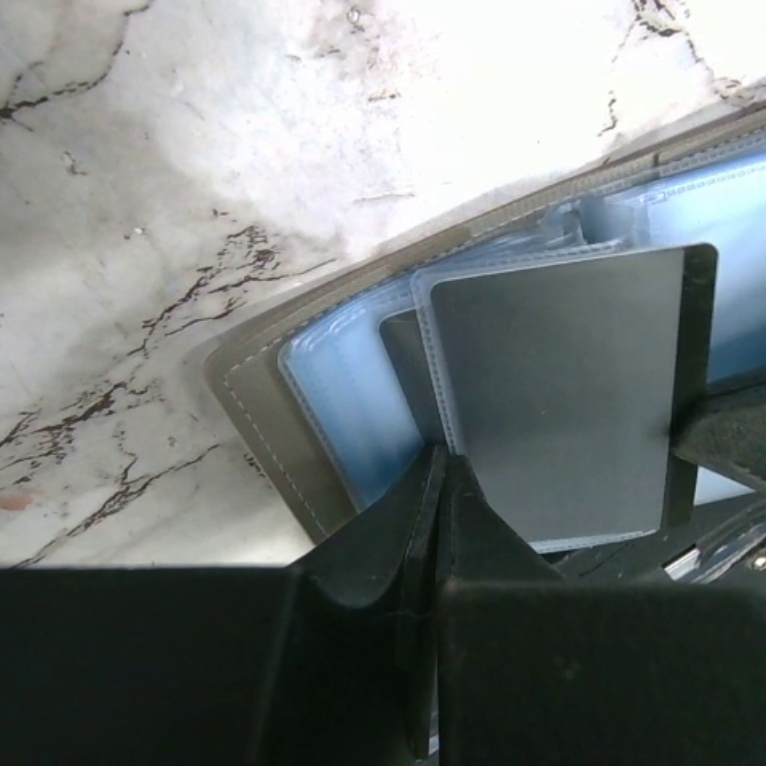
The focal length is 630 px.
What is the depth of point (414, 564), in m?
0.08
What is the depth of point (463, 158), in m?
0.12
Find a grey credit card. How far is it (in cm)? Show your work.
Location: (573, 359)
Edges: (444, 416), (703, 388)
Size in the image = sqrt((703 - 444)^2 + (416 - 388)^2) = 261 px
True size ≈ 5.7 cm
Depth = focal length * true size / size in the image = 630 * 5.7 / 261 = 13.8 cm
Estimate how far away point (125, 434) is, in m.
0.12
